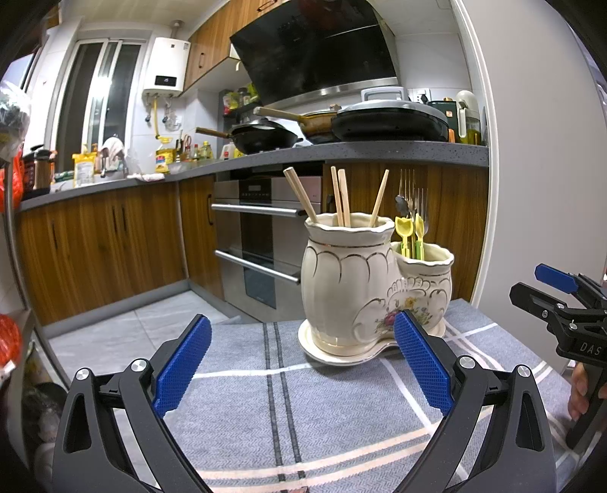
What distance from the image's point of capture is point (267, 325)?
30.0 cm

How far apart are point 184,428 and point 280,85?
1.515 meters

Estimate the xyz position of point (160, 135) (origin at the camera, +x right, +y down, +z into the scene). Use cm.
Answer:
(-116.0, -93.6, 146.4)

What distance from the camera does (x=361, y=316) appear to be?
0.639 feet

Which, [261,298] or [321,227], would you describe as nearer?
[321,227]

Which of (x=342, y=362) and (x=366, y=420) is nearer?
(x=366, y=420)

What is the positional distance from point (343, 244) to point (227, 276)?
3.221 ft

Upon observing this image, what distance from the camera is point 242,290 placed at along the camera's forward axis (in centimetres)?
101.0

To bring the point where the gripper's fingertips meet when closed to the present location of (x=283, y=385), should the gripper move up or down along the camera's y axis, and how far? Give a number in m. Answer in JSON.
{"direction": "down", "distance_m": 0.098}

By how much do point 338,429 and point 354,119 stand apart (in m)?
0.565

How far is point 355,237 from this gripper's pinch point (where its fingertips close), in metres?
0.079

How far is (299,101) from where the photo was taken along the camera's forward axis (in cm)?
117.2

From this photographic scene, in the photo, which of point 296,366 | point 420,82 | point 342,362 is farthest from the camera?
point 420,82

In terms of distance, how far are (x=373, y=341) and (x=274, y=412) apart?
0.123m

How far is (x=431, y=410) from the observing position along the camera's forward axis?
155 mm

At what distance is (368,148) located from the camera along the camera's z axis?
19.39 inches

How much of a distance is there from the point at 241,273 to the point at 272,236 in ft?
0.955

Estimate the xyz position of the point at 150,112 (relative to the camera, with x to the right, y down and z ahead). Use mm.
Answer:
(-1237, -1115, 1334)

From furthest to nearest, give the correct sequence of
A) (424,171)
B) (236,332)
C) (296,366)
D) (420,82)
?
(420,82) > (424,171) > (236,332) > (296,366)

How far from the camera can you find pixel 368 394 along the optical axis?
0.621ft

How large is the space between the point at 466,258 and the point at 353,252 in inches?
15.71

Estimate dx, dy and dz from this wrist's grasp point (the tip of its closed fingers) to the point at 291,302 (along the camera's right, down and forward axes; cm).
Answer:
(-4.1, 14.9, 68.6)

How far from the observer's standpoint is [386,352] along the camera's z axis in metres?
0.248

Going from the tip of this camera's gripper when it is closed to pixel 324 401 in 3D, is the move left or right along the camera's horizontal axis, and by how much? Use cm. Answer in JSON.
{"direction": "right", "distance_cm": 2.0}

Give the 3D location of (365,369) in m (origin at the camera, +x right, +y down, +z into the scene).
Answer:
(0.067, 0.129, 0.224)

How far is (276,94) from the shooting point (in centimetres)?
120.9

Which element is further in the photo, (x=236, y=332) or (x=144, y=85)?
(x=144, y=85)
